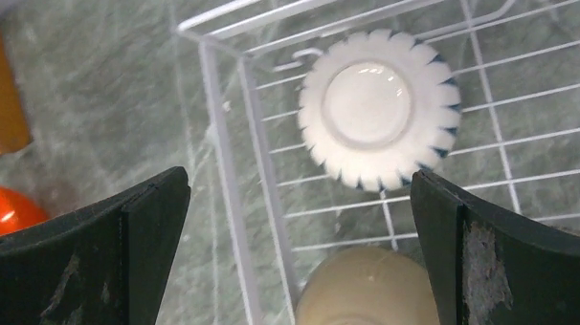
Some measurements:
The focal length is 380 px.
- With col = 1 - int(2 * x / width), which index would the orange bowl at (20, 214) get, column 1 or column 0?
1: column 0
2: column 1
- 2: column 1
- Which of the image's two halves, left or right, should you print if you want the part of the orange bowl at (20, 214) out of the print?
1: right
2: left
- 1: right
